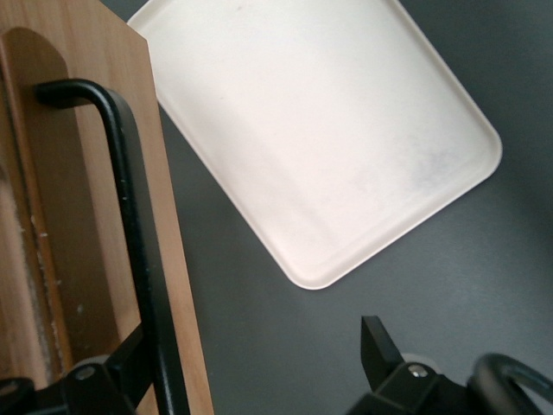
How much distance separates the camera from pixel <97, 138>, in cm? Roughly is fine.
16 cm
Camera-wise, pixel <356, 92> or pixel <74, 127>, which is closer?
pixel <74, 127>
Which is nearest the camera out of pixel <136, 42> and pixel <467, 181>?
pixel <136, 42>
